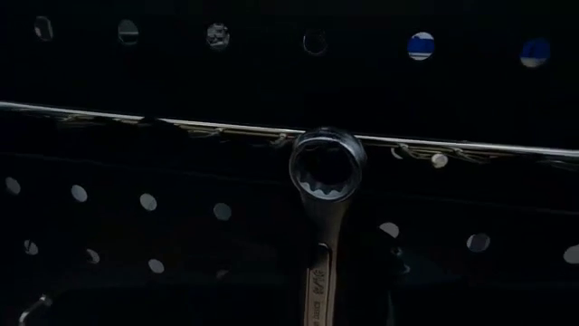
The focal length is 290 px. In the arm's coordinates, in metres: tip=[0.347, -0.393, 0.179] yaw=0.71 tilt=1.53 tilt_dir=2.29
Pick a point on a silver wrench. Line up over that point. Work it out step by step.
Silver wrench: pixel (323, 196)
Going straight down, the gripper lands at: (319, 214)
Gap right in the image ≈ 0.000 m
Gap up in the image ≈ -0.011 m (as if seen from straight overhead; perspective puts the point's pixel above the landing spot)
Image right, in the arm's axes = (cos(yaw), sin(yaw)) = (cos(0.71), sin(0.71)) = (0.758, 0.652)
Image up, in the arm's axes = (-sin(yaw), cos(yaw)) = (-0.652, 0.758)
Move = gap right × image right + gap up × image up = 0.000 × (0.758, 0.652) + (-0.011) × (-0.652, 0.758) = (0.007, -0.008) m
Target = tip + move = (0.347, -0.393) + (0.007, -0.008) = (0.354, -0.401) m
Length of the move = √(0.007² + (-0.008)²) = 0.011 m
Lined up already (within 0.02 m)? 0.011 < 0.02, so yes
